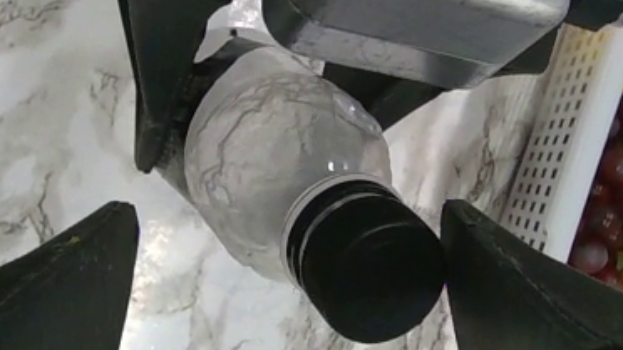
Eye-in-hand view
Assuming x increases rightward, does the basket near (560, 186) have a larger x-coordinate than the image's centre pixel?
yes
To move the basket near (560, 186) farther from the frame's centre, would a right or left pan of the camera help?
left
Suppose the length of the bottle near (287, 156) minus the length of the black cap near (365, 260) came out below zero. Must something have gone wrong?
yes
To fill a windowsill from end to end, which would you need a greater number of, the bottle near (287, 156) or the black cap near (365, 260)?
the black cap
